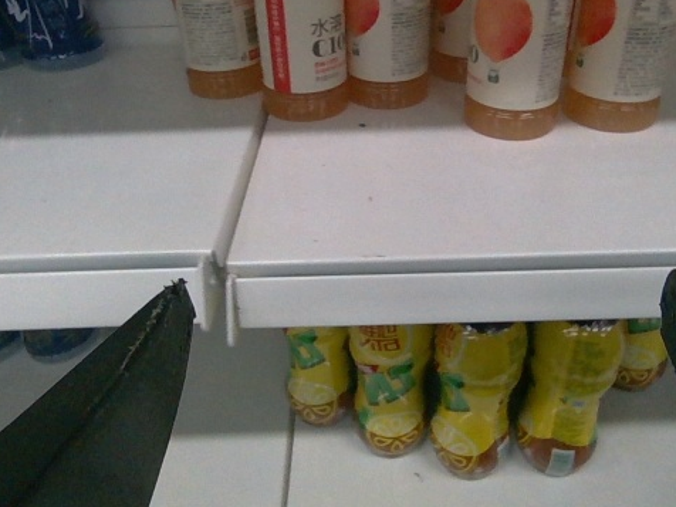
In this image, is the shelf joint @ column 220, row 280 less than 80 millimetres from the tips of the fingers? No.
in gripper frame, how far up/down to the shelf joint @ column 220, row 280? 115 millimetres down.
